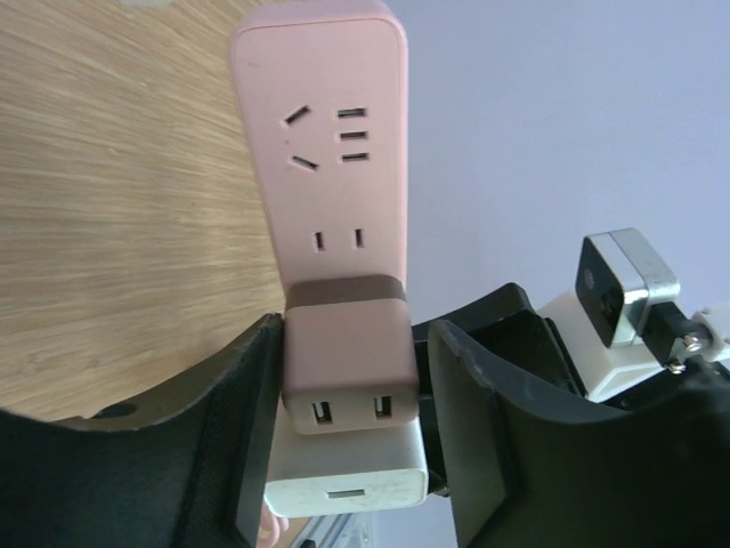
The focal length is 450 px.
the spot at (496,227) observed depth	597 millimetres
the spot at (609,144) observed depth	547 millimetres
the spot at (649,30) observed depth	523 millimetres
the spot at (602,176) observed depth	553 millimetres
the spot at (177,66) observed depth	326 millimetres
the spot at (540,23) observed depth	558 millimetres
